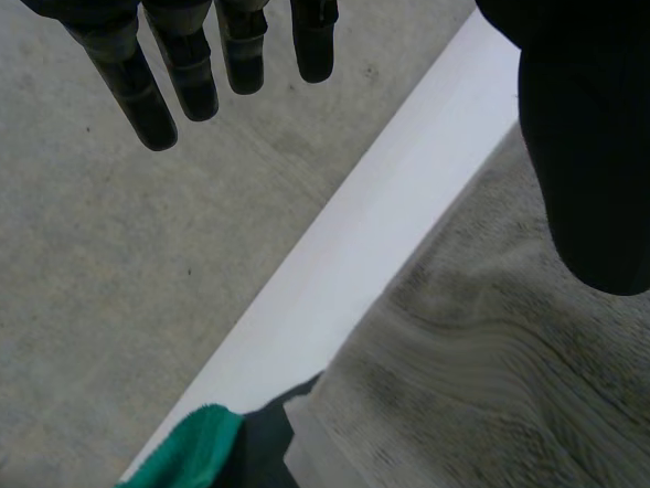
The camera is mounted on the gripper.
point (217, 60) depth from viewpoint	61.0 centimetres.
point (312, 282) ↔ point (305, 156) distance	24.9 centimetres.
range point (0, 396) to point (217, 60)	52.7 centimetres.
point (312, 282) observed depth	49.1 centimetres.
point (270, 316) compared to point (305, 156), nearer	Point (270, 316).
